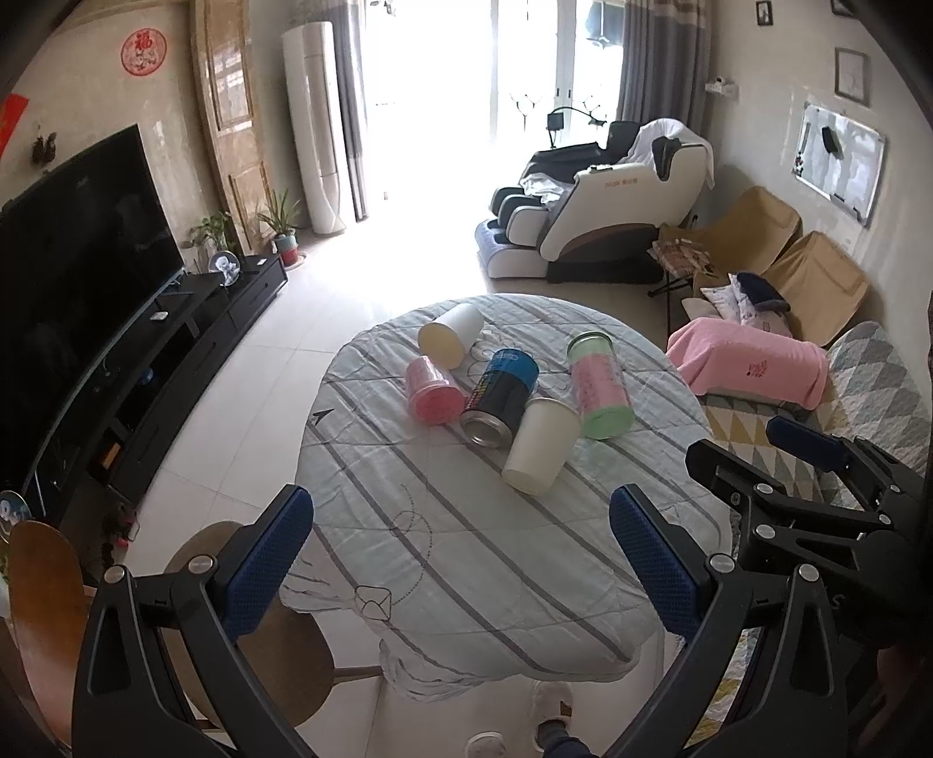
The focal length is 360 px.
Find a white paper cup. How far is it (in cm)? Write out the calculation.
Location: (549, 430)
Edge pixels: (525, 492), (560, 402)
Span in the image = √((560 − 525)² + (492 − 402)²) = 97 px
Actual span ≈ 10.2 cm
Depth = focal length × actual span ÷ span in the image = 360 × 10.2 ÷ 97 = 37.9 cm
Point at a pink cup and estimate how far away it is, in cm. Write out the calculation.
Location: (435, 401)
Edge pixels: (406, 371), (455, 419)
Span in the image = √((455 − 406)² + (419 − 371)²) = 69 px
Actual span ≈ 8.4 cm
Depth = focal length × actual span ÷ span in the image = 360 × 8.4 ÷ 69 = 43.8 cm
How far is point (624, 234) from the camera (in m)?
1.68
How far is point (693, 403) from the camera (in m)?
0.45
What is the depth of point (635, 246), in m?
1.75
